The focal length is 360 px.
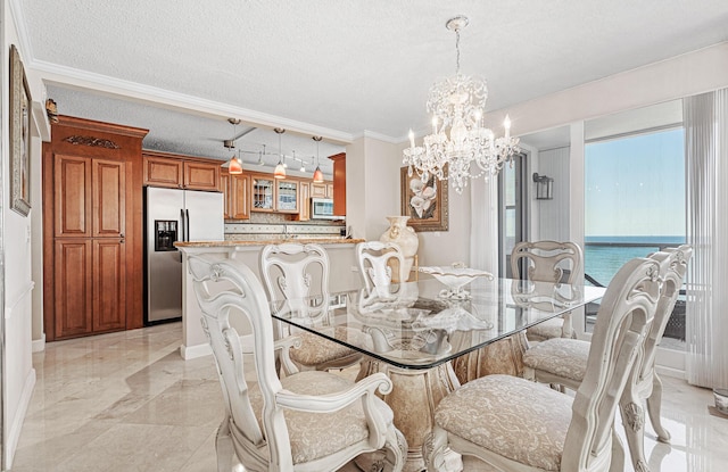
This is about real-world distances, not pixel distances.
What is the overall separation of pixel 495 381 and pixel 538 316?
1.56ft

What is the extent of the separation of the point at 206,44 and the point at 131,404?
8.11 feet

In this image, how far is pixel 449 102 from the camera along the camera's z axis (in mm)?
2330

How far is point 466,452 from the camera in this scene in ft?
3.92

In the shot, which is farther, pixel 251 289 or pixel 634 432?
pixel 634 432

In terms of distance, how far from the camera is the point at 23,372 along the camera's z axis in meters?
2.37

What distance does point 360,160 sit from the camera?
4.70 m

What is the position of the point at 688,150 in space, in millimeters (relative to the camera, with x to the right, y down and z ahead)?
(2417, -635, 2711)

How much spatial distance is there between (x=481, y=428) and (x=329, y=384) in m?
0.57

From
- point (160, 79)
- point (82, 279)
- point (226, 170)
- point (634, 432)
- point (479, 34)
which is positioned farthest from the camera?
point (226, 170)

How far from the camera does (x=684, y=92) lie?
271 centimetres

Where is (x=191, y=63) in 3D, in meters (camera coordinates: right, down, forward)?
(-1.31, -1.32, 2.77)

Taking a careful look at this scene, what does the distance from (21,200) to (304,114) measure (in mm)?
2524

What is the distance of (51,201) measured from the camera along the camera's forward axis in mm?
3848

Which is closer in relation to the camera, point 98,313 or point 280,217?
point 98,313

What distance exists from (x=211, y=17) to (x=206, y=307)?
198 centimetres

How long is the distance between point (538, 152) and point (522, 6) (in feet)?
6.19

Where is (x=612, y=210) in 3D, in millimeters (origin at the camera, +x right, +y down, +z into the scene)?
(2186, -220, 3203)

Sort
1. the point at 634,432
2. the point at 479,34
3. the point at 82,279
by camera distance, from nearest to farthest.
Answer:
the point at 634,432 → the point at 479,34 → the point at 82,279

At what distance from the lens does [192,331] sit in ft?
10.9

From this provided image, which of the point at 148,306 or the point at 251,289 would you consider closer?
the point at 251,289

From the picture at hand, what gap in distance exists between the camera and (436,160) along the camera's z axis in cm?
251

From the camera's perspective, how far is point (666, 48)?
262 centimetres
